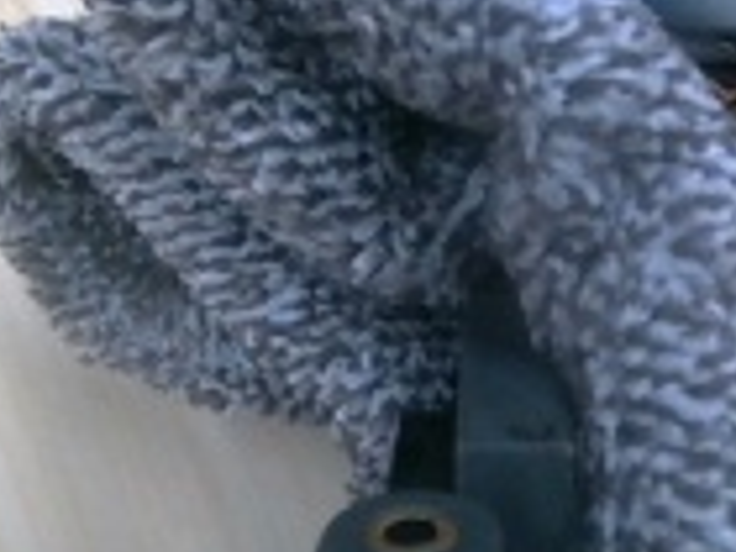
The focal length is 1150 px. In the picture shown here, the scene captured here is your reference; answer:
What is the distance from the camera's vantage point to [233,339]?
0.117 metres

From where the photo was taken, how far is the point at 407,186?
9.9 centimetres

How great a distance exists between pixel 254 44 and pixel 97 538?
0.063 meters

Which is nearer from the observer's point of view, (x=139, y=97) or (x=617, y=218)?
(x=617, y=218)

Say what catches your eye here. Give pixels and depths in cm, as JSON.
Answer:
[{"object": "grey cloth", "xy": [465, 260], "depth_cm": 9.8}]

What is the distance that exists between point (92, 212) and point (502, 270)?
2.02 inches

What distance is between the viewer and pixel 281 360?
4.43 inches

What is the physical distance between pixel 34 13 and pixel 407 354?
0.282ft

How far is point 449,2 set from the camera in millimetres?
87

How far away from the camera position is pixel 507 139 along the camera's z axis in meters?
0.088

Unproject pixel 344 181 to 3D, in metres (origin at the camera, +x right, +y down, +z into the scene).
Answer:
(-0.002, -0.008, 0.099)

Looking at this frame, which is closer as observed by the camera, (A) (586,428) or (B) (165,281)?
(A) (586,428)

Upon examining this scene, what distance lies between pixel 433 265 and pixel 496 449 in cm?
2.6

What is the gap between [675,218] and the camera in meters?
0.082

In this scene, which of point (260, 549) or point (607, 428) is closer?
point (607, 428)

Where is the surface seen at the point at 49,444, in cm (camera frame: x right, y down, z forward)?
(-3.6, 1.9, 13.7)

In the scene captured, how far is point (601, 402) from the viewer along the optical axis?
8.0 cm

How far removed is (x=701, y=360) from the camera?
79mm
